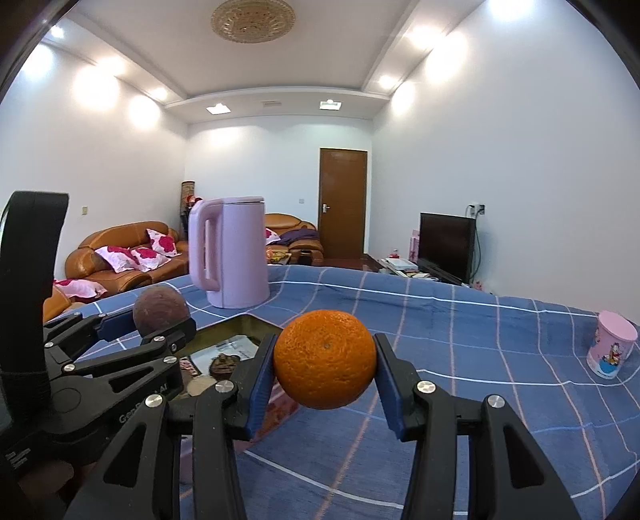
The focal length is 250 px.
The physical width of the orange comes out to 1.7 inches.
